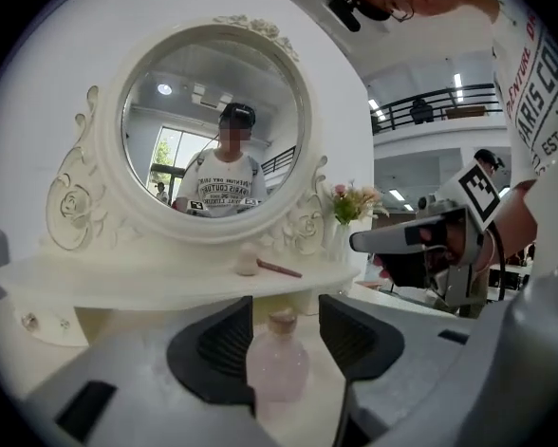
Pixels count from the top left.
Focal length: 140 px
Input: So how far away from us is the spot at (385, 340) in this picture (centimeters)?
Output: Somewhere near 3.4 centimeters.
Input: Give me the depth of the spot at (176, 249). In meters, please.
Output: Around 0.231 meters.
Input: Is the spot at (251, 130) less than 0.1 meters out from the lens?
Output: no
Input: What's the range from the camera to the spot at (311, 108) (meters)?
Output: It's about 0.373 meters away.
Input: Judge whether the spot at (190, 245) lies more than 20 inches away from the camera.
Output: no
